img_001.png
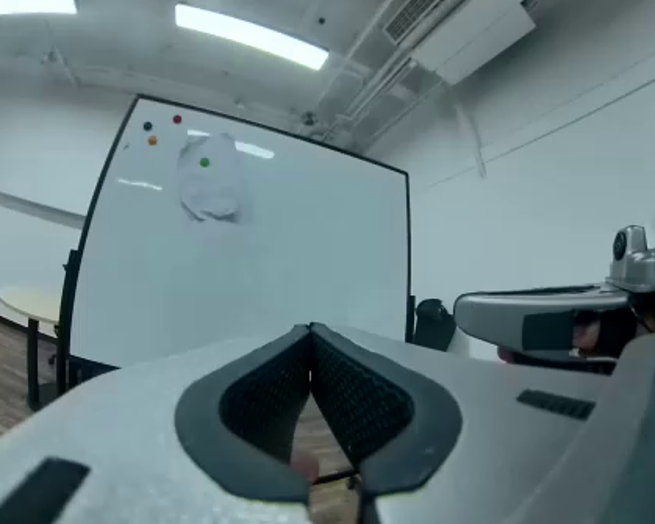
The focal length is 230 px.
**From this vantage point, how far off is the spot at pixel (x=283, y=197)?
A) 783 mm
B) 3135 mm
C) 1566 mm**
A

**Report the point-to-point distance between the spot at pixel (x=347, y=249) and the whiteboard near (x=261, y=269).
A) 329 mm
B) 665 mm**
A

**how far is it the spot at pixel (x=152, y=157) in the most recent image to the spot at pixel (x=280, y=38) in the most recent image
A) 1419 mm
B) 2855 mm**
A

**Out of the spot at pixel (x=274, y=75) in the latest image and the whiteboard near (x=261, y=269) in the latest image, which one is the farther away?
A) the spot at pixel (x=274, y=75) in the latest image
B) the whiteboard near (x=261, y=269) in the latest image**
A

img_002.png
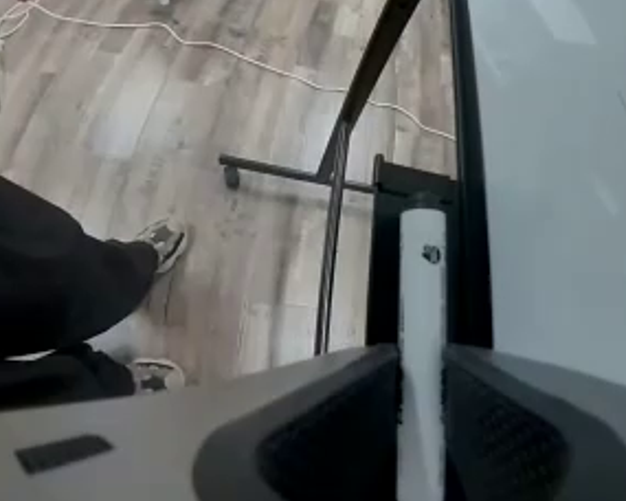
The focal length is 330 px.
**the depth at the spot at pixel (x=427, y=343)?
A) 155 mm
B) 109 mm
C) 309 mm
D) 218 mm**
B

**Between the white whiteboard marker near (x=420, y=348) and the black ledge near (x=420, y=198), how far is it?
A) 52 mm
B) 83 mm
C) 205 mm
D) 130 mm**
A

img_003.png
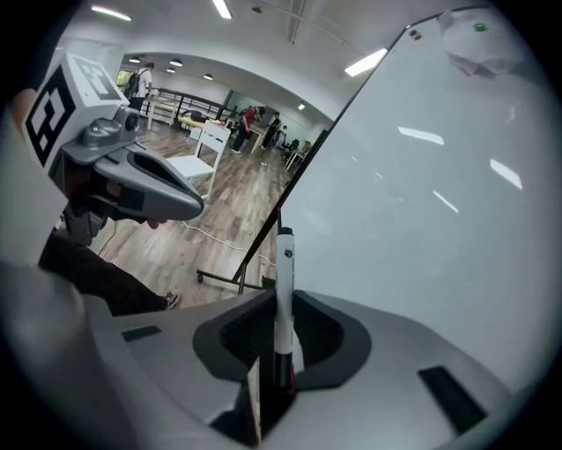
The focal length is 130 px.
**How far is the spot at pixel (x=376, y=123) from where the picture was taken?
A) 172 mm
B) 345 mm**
A

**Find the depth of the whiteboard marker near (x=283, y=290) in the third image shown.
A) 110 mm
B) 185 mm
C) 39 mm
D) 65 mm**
A

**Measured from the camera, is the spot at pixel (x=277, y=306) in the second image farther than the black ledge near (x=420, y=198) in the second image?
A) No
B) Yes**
B

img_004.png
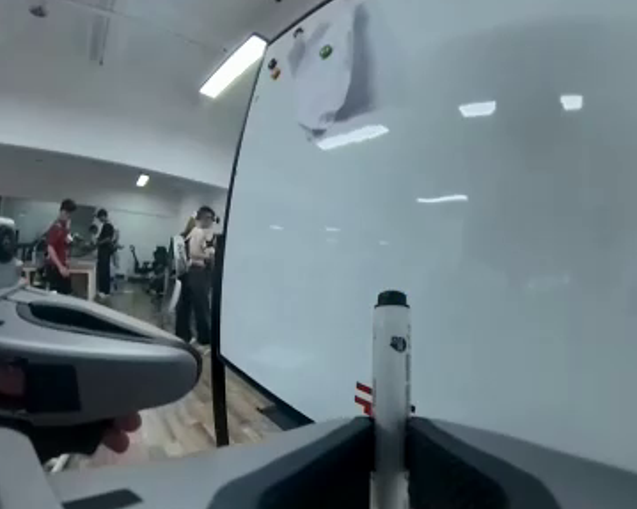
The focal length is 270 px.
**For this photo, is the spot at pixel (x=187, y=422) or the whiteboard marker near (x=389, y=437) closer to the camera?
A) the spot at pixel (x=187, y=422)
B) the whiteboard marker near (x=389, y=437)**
B

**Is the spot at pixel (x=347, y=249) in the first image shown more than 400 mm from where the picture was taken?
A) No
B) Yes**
B

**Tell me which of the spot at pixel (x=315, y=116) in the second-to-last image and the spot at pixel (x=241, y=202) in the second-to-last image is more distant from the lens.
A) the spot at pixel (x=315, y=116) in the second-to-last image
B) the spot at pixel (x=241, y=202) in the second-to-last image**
A

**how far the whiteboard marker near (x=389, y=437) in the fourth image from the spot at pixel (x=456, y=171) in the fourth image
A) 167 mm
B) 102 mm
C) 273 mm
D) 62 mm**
C

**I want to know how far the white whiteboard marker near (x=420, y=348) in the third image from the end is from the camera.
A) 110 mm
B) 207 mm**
A

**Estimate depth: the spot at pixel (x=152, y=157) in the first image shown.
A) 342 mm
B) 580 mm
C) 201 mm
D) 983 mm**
B

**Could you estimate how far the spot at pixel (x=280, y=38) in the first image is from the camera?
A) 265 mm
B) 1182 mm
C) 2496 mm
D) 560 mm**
B

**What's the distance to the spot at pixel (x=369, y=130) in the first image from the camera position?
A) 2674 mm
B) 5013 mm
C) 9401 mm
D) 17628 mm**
A

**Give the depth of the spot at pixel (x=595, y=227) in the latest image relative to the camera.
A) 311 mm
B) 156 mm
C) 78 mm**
B

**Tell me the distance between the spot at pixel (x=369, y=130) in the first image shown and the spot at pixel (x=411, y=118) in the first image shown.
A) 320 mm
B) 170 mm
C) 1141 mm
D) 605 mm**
D

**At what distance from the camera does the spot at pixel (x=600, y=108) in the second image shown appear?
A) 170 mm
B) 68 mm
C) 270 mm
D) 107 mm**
B

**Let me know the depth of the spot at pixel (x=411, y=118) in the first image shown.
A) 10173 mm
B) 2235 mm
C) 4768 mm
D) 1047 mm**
B

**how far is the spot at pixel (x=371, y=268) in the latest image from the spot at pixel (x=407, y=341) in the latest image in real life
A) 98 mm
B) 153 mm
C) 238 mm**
C

